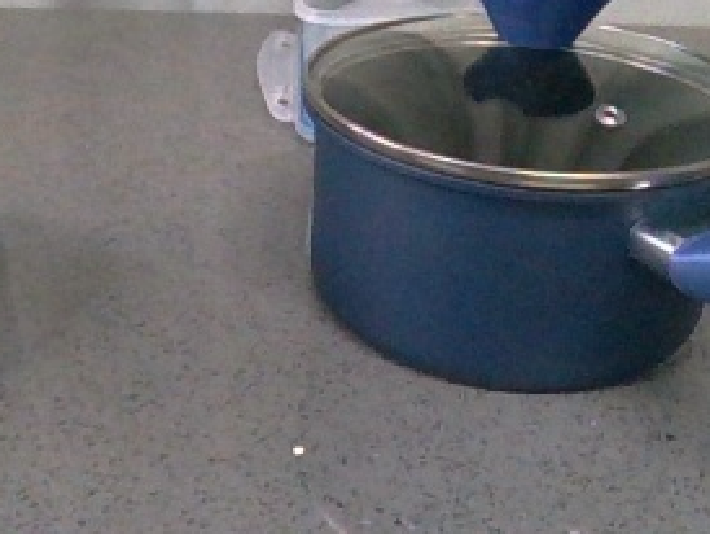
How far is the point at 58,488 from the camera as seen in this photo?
32.2 cm

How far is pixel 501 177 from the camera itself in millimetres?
333

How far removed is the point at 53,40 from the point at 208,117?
186 mm

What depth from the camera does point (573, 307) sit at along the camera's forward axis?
0.358m

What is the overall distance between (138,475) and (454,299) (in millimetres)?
123

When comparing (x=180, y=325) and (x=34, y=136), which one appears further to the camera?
(x=34, y=136)

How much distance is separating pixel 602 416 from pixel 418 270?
3.29 inches

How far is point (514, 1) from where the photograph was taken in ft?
1.195

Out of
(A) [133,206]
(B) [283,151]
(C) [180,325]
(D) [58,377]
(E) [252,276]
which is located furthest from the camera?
(B) [283,151]

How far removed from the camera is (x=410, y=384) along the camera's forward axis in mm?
382

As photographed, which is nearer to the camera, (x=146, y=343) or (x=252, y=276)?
(x=146, y=343)

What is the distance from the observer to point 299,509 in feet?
1.057

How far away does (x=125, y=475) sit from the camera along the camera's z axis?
0.330m

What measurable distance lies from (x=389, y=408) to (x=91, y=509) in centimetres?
11.1

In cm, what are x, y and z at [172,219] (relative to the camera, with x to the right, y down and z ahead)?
(-8.8, -2.3, 48.8)

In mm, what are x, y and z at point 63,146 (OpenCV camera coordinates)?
(-160, -66, 556)

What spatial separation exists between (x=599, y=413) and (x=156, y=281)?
18.8 centimetres

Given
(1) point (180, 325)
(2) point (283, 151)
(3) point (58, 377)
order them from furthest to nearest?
(2) point (283, 151) → (1) point (180, 325) → (3) point (58, 377)

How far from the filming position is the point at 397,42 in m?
0.432

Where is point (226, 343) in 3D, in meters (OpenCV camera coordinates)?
(-0.050, 0.030, 0.399)

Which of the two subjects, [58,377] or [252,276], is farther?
[252,276]

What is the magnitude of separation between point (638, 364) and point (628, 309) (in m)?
0.031

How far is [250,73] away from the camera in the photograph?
664mm
